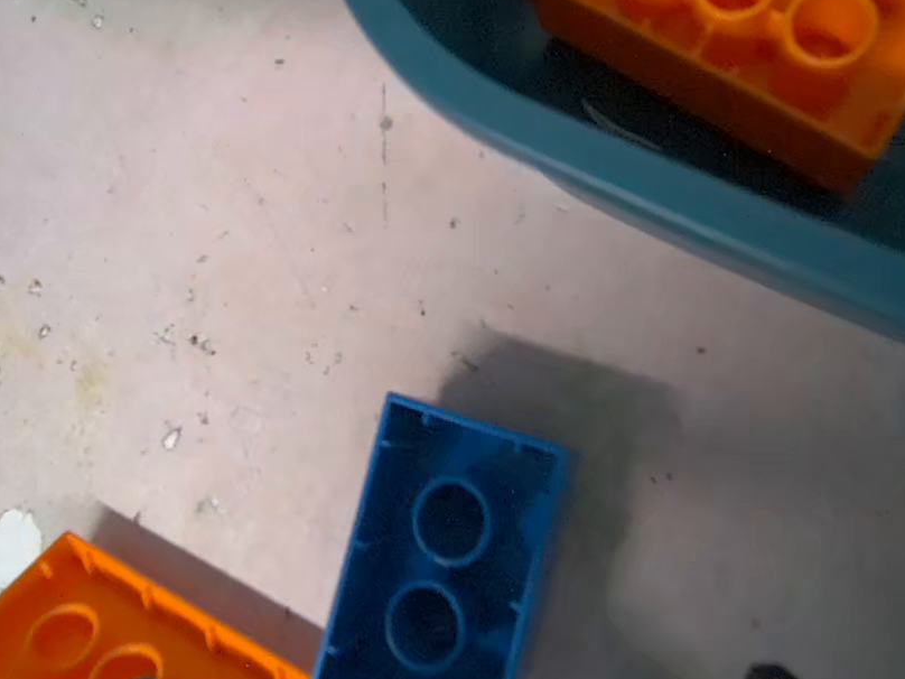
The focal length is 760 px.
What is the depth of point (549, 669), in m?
0.136
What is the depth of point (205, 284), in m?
0.170
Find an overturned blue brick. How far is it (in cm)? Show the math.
Location: (440, 580)
Edges: (344, 560), (537, 611)
Apparent span = √((537 − 344)² + (611 − 560)²) = 200 px
Actual span ≈ 3.3 cm
Depth = focal length × actual span ÷ apparent span = 760 × 3.3 ÷ 200 = 12.5 cm
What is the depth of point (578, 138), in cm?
8.1
